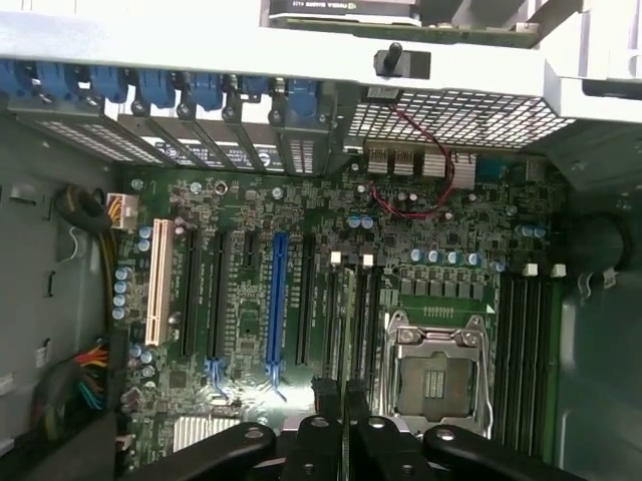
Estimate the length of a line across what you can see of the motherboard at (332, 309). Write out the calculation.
True span: about 27.1 cm
Edges: (114, 317), (499, 303)
Span in the image = sqrt((499 - 114)^2 + (317 - 303)^2) = 385 px
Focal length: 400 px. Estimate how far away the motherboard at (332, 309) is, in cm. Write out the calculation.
Depth = focal length * true span / span in the image = 400 * 27.1 / 385 = 28.2 cm
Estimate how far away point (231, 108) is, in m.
0.174
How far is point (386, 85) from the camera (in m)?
0.136
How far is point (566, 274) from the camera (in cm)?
28.3
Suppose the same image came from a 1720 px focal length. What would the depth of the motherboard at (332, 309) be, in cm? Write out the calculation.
Depth = focal length * true span / span in the image = 1720 * 27.1 / 385 = 121.1 cm
